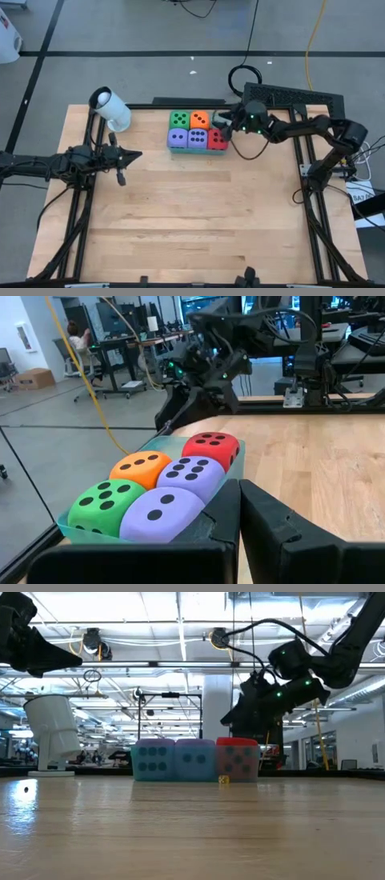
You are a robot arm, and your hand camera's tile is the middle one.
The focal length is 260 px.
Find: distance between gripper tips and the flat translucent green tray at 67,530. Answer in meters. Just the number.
0.284
